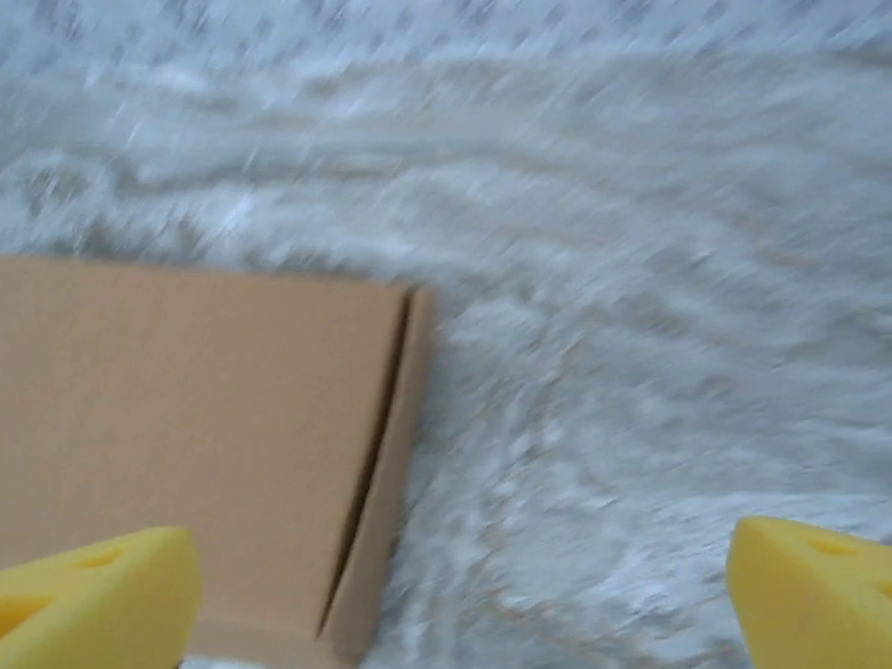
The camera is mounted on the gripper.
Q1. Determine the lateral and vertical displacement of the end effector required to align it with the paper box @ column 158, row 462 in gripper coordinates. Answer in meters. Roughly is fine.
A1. 0.13 m left; 0.09 m down

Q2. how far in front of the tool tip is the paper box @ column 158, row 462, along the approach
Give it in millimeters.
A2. approximately 138 mm

